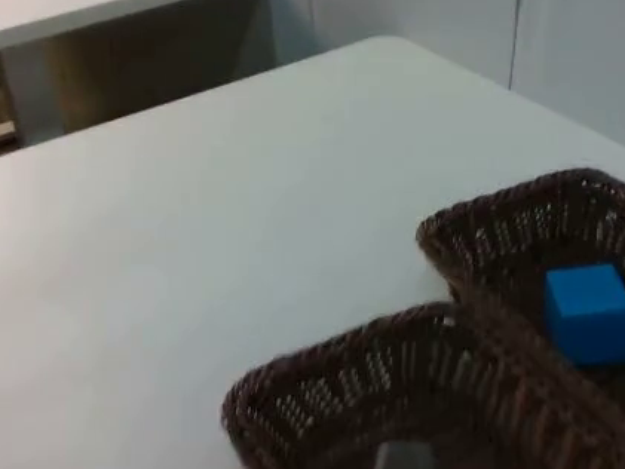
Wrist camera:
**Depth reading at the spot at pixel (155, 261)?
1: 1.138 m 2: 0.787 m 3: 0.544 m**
2: 0.787 m

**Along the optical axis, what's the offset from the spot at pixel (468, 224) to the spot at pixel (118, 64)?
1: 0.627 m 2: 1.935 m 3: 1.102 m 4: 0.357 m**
3: 1.102 m

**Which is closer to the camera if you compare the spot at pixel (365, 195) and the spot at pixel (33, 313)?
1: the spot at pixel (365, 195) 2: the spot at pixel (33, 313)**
2: the spot at pixel (33, 313)

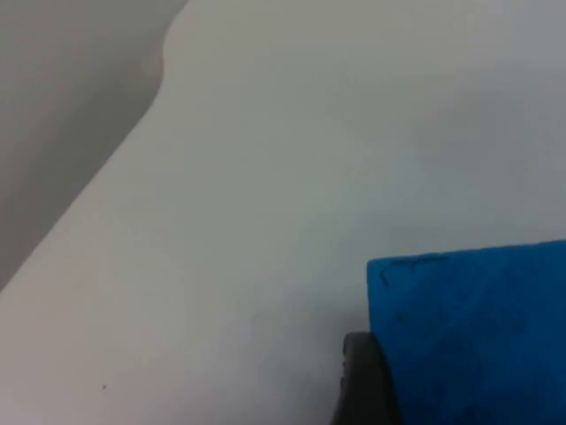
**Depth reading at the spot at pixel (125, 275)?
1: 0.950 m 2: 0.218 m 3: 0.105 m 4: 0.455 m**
2: 0.218 m

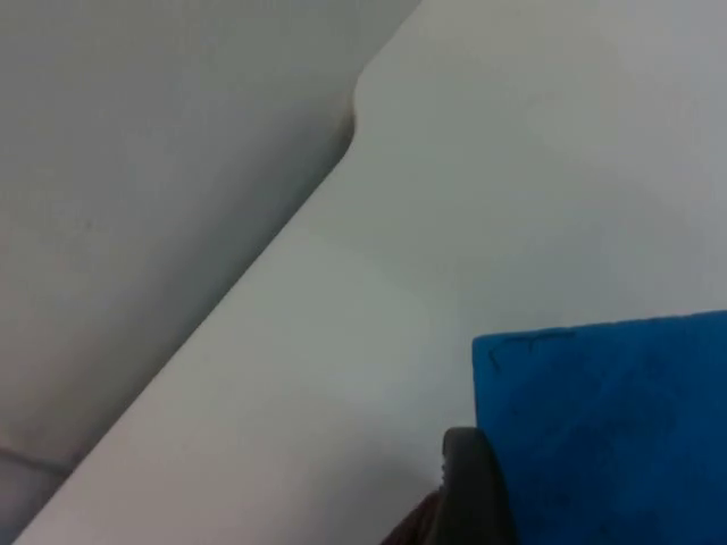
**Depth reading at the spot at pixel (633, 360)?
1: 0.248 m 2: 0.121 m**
2: 0.121 m

